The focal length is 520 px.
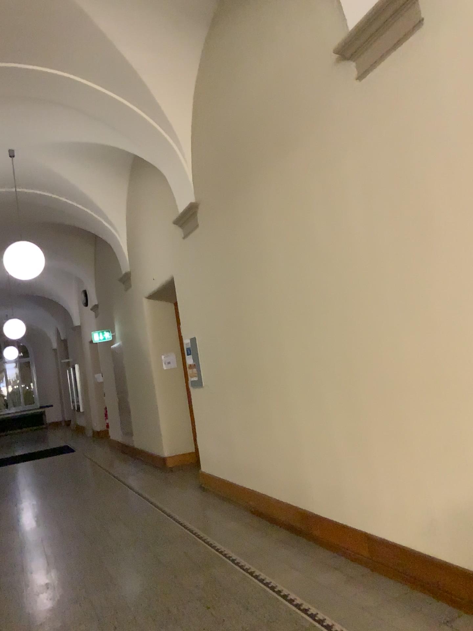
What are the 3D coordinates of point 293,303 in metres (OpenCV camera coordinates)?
(0.45, -0.04, 4.07)

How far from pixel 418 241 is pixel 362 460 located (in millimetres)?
1526

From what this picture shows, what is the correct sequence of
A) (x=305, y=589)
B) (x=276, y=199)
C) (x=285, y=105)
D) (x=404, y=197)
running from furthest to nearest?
1. (x=276, y=199)
2. (x=285, y=105)
3. (x=305, y=589)
4. (x=404, y=197)

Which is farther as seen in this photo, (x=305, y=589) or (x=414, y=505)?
(x=305, y=589)

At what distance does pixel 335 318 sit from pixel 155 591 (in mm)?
2239

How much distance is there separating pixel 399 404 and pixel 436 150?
1442mm

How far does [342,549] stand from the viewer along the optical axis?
3.69 m

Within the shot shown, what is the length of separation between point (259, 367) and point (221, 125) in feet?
7.53

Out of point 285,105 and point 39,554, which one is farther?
point 39,554

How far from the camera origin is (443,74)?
256 cm

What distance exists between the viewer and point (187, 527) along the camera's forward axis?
4.79m

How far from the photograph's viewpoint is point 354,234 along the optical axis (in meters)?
3.32

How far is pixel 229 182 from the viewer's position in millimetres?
4902

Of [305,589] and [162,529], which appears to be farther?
[162,529]

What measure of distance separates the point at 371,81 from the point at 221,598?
3.29 m

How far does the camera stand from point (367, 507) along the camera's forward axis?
3.47m

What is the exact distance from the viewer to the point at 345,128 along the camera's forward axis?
330cm

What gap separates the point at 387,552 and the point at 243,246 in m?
2.69

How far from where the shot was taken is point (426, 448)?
2924 mm

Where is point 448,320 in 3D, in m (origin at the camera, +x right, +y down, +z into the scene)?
(1.10, 0.06, 2.69)

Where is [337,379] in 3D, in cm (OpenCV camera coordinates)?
(71, 49, 364)

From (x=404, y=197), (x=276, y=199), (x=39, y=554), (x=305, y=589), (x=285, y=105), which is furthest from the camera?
(x=39, y=554)

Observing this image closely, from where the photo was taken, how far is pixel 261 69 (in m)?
4.20
